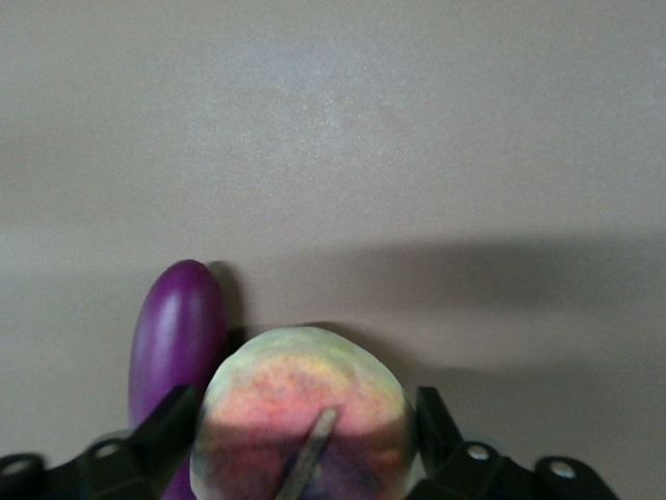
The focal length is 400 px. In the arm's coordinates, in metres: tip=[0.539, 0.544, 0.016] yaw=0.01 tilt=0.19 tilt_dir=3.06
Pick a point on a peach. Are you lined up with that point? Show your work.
Peach: at (304, 416)
Going straight down, the gripper lands at: (309, 398)
Gap right in the picture ~ 0.007 m
Gap up in the picture ~ 0.011 m (as if seen from straight overhead; perspective puts the point's pixel below the landing spot)
Picture right, in the arm's axes = (cos(yaw), sin(yaw)) = (cos(0.01), sin(0.01)) = (1.000, 0.010)
Picture up, in the arm's axes = (-sin(yaw), cos(yaw)) = (-0.010, 1.000)
Move = gap right * picture right + gap up * picture up = 0.007 * (1.000, 0.010) + 0.011 * (-0.010, 1.000) = (0.007, 0.011) m
New position = tip + move = (0.539, 0.544) + (0.007, 0.011) = (0.546, 0.555) m
Length of the move = sqrt(0.007**2 + 0.011**2) = 0.013 m
Lined up (within 0.02 m)? 0.013 < 0.02, so yes
